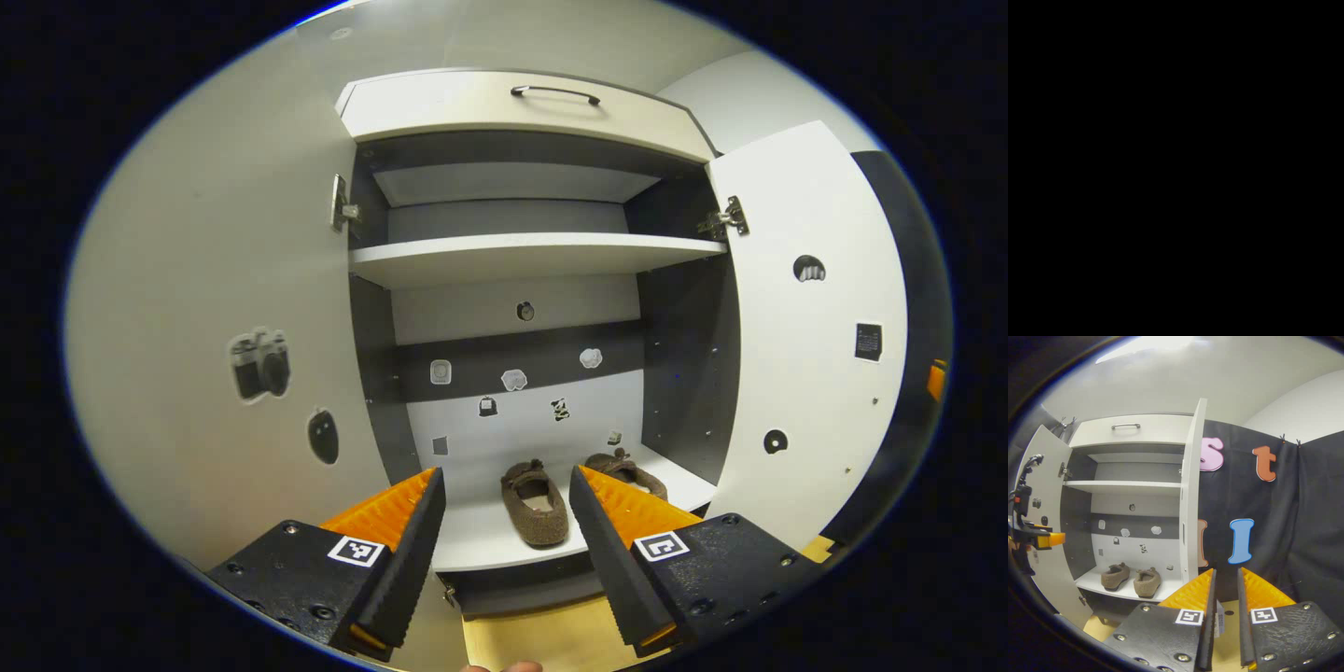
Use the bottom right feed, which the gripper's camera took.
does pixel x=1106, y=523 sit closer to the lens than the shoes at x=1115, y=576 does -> no
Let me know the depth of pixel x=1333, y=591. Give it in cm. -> 32.5 centimeters
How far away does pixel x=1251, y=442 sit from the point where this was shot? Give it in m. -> 0.842 meters
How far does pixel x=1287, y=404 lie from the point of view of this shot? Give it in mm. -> 1119 millimeters
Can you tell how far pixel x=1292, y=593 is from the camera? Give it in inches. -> 24.0 inches
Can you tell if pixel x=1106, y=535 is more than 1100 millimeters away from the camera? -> no
